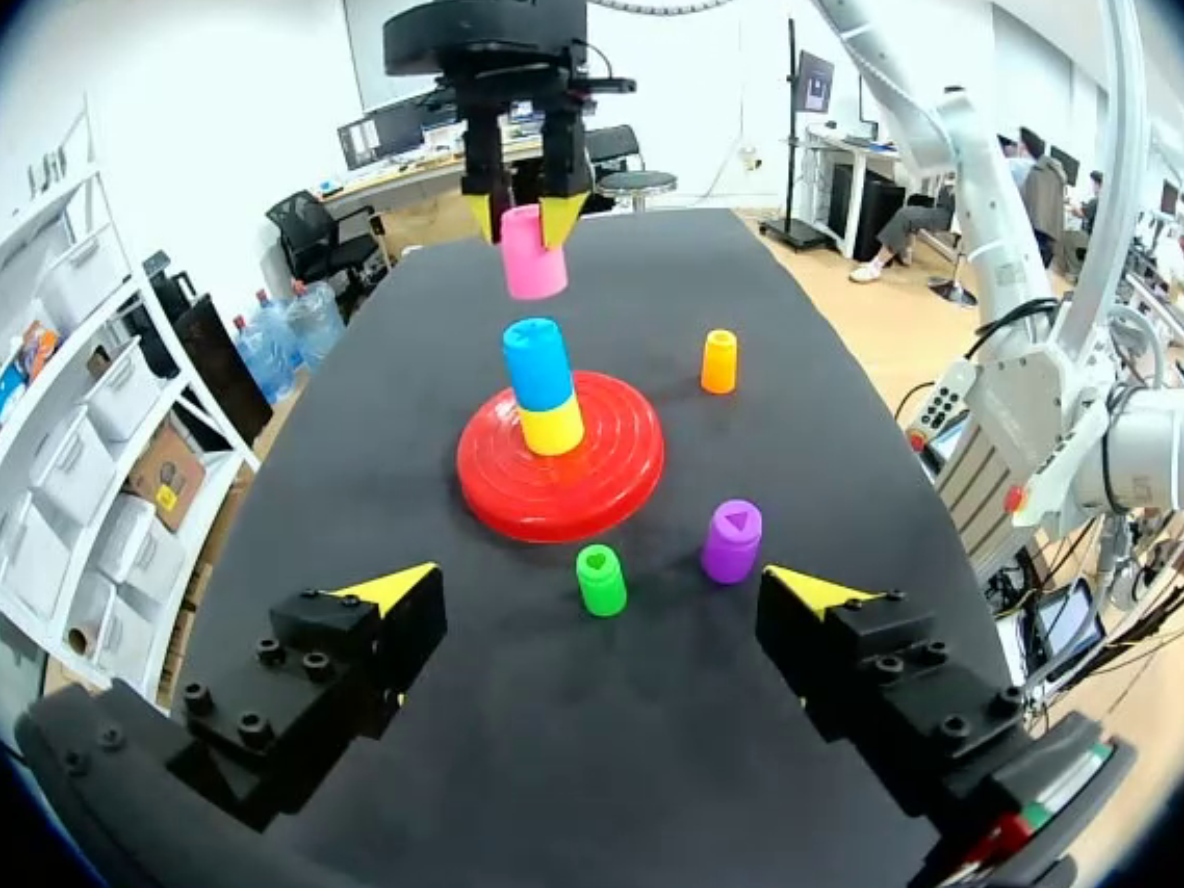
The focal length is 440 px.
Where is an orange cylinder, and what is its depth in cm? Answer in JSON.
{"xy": [718, 346], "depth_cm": 38.0}
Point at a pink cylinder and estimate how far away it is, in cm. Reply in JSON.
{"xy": [533, 269], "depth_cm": 26.3}
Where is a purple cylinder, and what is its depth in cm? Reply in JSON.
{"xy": [733, 539], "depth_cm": 23.7}
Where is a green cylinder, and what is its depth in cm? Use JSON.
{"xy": [600, 564], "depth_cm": 24.4}
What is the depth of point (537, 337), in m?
0.284
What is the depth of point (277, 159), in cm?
177.8
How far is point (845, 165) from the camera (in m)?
2.126
